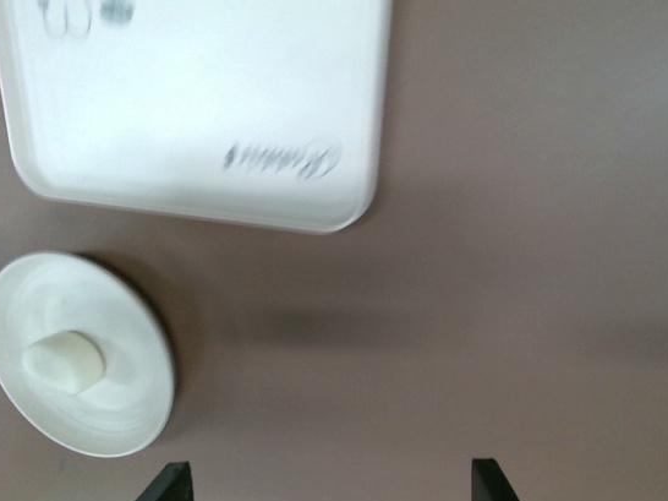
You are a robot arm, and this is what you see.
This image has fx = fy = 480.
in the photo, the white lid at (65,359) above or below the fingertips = above
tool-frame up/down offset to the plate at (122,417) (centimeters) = down: 8
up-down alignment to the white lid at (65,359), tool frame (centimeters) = down: 2
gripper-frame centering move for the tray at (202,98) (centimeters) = left: 10; up: 18
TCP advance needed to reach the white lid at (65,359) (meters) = 0.23
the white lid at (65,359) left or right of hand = left
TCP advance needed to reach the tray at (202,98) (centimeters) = 20
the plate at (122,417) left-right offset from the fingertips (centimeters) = left: 21
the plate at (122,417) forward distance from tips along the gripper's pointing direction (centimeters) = 26
